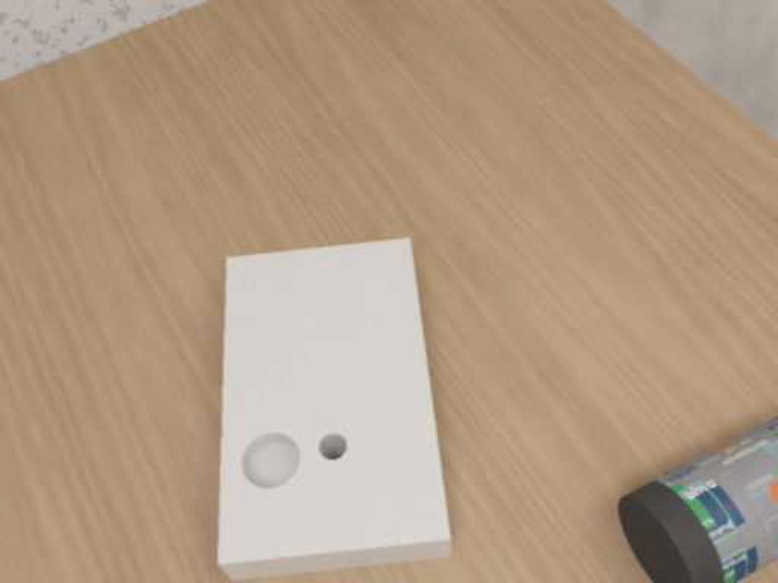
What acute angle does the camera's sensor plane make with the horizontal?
34 degrees
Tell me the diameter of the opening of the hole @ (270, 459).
28 mm
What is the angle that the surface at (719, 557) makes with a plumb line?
51 degrees
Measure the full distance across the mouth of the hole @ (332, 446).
14 mm
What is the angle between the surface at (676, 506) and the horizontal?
19 degrees
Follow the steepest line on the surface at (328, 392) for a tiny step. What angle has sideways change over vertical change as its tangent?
90 degrees
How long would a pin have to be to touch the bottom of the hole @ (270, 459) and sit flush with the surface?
14 mm
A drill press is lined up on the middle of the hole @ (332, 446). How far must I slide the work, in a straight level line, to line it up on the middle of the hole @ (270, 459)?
30 mm
